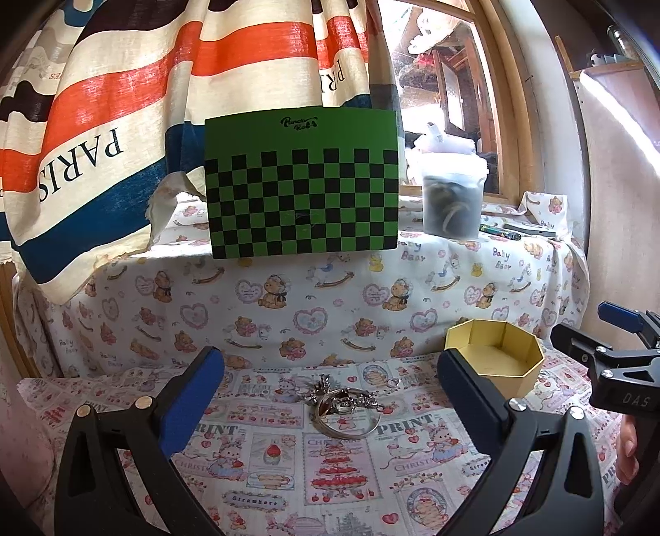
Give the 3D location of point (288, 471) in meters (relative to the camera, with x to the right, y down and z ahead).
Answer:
(-0.031, 0.148, 0.148)

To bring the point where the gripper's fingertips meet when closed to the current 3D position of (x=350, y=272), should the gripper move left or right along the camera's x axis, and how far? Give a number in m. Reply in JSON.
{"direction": "right", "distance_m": 0.022}

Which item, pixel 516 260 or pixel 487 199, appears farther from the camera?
pixel 487 199

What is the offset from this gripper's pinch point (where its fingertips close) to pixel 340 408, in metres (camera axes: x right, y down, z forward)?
(0.011, 0.093, 0.088)

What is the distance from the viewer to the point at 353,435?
18.5 cm

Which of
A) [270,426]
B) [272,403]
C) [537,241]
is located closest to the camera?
[270,426]

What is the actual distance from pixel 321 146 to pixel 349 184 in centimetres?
4.1

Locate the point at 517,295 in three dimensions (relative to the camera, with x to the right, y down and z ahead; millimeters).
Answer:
(270, 29, 287)

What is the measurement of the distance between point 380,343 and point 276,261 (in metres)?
0.15

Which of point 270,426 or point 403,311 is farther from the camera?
point 403,311

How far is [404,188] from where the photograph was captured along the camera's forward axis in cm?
38.9

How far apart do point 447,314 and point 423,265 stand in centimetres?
7.6

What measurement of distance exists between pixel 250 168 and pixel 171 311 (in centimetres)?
18.3

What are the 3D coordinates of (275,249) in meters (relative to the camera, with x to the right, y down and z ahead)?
(-0.047, -0.023, 0.222)

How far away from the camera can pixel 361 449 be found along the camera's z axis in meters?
0.17

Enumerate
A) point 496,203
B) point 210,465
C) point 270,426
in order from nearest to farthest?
point 210,465, point 270,426, point 496,203

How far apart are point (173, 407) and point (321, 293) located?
0.677 ft

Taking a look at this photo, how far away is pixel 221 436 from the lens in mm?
172

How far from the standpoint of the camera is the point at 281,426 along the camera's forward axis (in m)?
0.19

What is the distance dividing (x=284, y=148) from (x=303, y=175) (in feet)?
0.10

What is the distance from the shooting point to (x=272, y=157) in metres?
0.19

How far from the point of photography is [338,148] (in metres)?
0.20

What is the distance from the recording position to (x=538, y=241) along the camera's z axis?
275 mm

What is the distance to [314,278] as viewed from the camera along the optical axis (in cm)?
25.6

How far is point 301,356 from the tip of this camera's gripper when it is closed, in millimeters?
165

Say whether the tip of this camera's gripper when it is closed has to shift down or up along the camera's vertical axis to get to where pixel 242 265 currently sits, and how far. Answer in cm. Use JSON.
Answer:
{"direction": "up", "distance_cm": 4.4}
